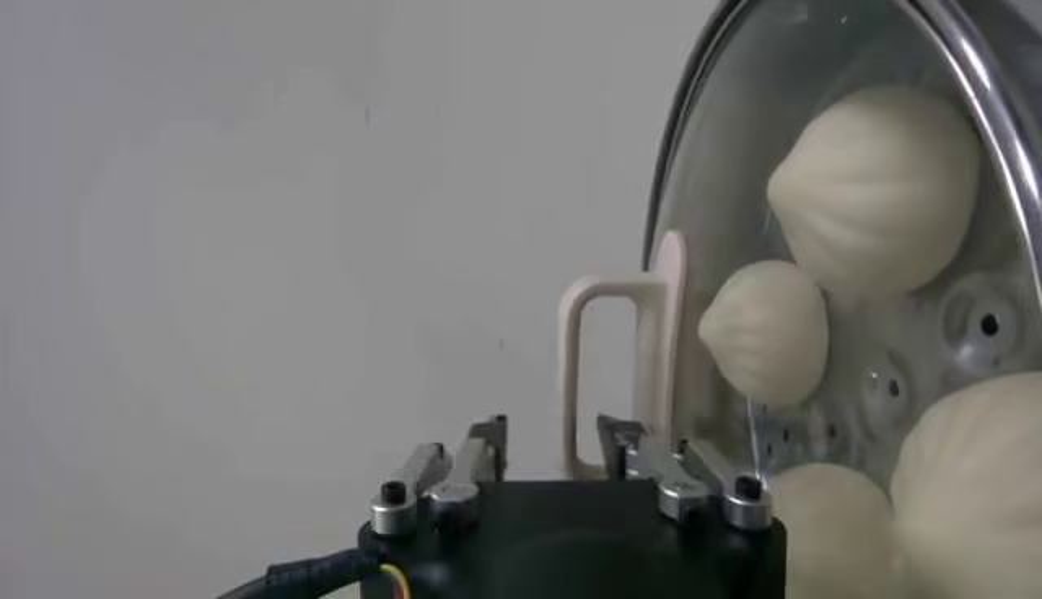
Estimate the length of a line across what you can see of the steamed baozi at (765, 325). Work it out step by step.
Actual span ≈ 6.6 cm
Endpoints: (724, 285), (820, 380)
Span in pixels = √((820 − 724)² + (380 − 285)²) = 135 px
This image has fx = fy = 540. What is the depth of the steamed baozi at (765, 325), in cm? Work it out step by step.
Distance = focal length × actual span / span in pixels = 540 × 6.6 / 135 = 26.4 cm
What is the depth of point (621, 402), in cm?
56.5
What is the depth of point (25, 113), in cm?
49.0
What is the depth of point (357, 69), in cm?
49.7
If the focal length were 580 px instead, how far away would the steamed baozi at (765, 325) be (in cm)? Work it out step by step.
Distance = focal length × actual span / span in pixels = 580 × 6.6 / 135 = 28.4 cm
